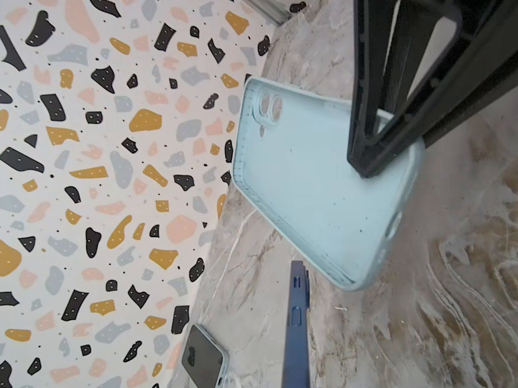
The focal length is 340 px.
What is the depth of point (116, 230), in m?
0.630
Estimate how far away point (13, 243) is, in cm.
54.8
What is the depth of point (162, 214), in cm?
67.4
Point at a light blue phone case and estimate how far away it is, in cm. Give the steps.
Location: (335, 212)
Edges: (289, 240), (342, 100)
Apparent size = √((342 - 289)² + (240 - 100)²) = 150 px
Real size ≈ 7.3 cm
Depth = focal length × real size / apparent size = 340 × 7.3 / 150 = 16.5 cm
